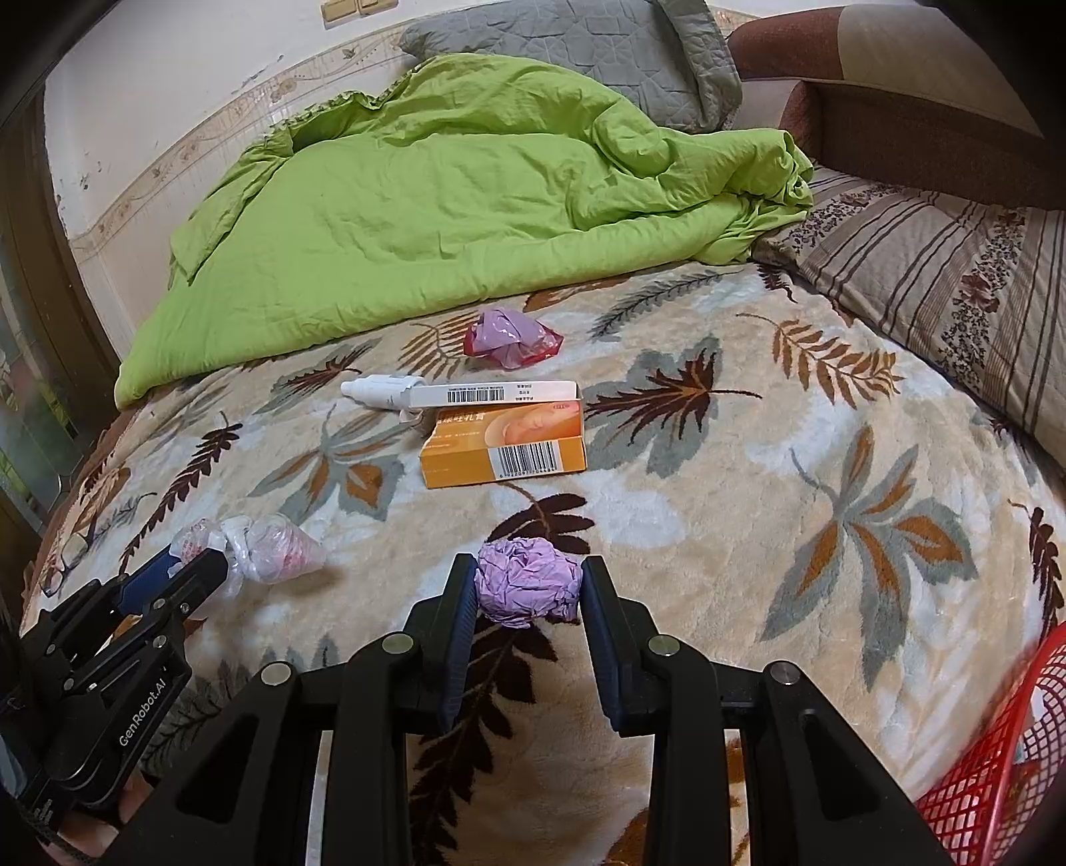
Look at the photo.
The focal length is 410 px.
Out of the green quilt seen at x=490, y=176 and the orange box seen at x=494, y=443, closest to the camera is the orange box.
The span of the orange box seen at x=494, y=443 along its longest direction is 10 centimetres.
